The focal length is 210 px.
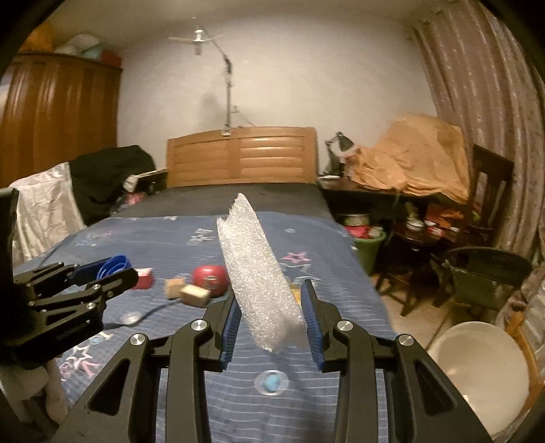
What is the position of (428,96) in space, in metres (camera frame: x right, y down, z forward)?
(1.613, -1.408, 1.353)

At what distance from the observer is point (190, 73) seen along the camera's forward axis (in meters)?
1.558

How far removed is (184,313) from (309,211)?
0.833 m

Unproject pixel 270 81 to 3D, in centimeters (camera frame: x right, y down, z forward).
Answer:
(-2.3, -139.7, 157.6)

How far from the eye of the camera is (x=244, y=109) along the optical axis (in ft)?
5.564

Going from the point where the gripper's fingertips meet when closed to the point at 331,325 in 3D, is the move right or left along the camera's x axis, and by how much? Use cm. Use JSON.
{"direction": "right", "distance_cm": 2.5}

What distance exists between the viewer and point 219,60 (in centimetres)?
149.8

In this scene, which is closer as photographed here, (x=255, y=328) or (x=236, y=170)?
(x=255, y=328)

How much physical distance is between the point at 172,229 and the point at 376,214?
1.197m

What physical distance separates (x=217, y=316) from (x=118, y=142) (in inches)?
110.08

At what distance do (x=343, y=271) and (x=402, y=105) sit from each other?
200.7cm

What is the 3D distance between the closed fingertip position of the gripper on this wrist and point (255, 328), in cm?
4.4

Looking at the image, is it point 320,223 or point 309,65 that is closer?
point 320,223

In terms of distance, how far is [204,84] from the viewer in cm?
160.5

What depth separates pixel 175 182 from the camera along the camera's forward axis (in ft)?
6.272

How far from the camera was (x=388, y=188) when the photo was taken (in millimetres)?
1156

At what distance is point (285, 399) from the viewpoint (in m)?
0.185

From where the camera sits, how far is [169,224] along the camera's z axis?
896 mm

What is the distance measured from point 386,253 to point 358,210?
1.098 ft

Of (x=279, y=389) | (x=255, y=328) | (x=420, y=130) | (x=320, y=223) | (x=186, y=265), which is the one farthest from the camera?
(x=420, y=130)

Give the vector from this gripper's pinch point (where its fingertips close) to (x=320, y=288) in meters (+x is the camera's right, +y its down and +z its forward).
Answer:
(0.099, 0.079, 0.292)

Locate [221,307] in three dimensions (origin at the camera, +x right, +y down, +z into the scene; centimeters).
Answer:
(-2.5, 3.6, 9.4)

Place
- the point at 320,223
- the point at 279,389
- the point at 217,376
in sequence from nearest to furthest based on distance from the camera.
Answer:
the point at 279,389 < the point at 217,376 < the point at 320,223

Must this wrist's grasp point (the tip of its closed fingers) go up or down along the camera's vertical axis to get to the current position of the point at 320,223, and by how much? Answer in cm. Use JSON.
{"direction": "up", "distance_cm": 7.6}

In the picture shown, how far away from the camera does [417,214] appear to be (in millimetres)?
1156

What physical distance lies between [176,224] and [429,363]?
3.279ft

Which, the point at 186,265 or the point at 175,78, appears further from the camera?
the point at 175,78
